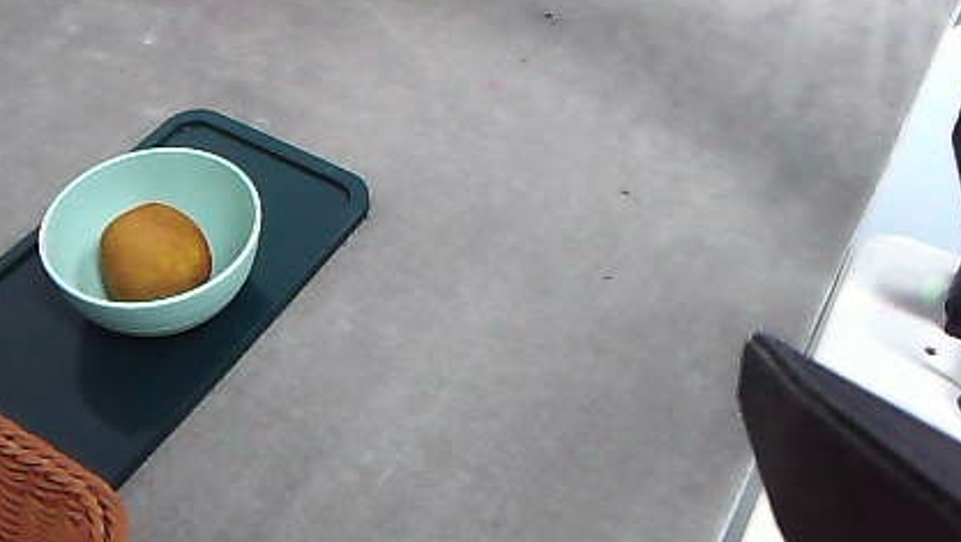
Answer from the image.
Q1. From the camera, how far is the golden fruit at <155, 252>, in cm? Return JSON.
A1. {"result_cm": 56.8}

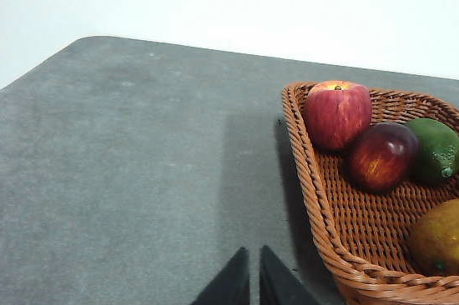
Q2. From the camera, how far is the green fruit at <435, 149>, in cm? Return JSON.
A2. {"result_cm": 35.1}

